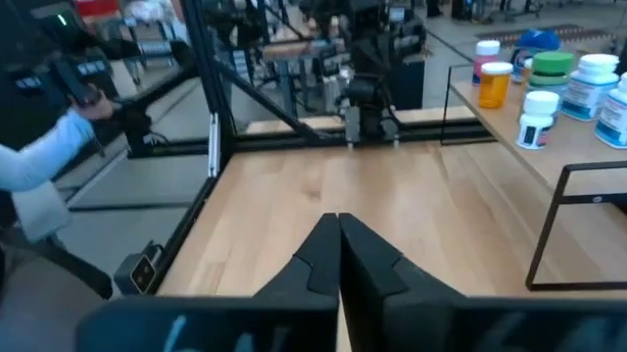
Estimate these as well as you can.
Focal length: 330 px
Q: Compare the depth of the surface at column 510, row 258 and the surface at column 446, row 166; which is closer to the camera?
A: The surface at column 510, row 258 sits closer.
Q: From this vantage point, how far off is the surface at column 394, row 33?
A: Estimated at 585 mm.
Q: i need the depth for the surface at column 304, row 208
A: It's roughly 620 mm from the lens.
